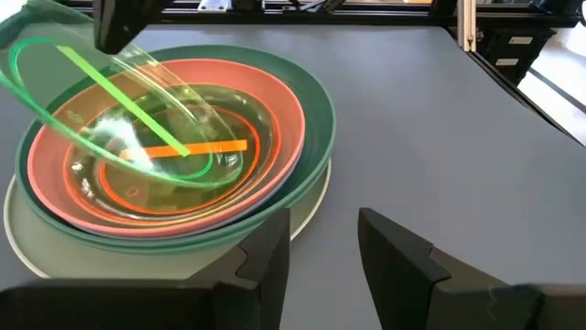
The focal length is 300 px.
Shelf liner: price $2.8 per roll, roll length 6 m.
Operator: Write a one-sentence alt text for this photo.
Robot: Colourful nested bowls sit on a grey table in front of a black two-fingered gripper.
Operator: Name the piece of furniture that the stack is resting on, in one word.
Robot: Table
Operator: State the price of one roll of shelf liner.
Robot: $2.8 per roll
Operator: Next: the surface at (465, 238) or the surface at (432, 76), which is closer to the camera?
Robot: the surface at (465, 238)
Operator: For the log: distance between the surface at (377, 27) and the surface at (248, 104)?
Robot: roughly 39.6 cm
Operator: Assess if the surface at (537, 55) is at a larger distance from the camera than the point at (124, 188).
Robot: yes
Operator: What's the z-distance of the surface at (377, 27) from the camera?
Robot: roughly 54.9 cm
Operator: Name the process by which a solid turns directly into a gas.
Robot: Sublimation
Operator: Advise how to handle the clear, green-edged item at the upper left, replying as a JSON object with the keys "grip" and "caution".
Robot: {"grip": "hold it gently by the rim", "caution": "avoid squeezing hard or knocking the things beneath it"}
